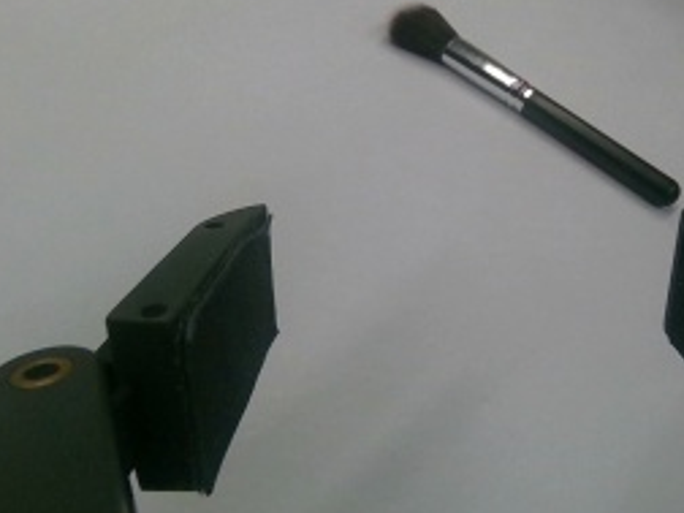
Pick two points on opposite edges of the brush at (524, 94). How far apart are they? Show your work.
True size ≈ 14.9 cm
Opposite edges: (398, 16), (679, 191)
Size in pixels = √((679 - 398)² + (191 - 16)²) = 331 px
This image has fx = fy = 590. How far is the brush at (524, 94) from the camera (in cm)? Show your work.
Distance = focal length × true size / size in pixels = 590 × 14.9 / 331 = 26.6 cm
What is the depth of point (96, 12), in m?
0.268
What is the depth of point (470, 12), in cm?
31.2
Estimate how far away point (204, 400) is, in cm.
7.5
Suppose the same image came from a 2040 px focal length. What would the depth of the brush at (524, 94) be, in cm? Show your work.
Distance = focal length × true size / size in pixels = 2040 × 14.9 / 331 = 91.8 cm
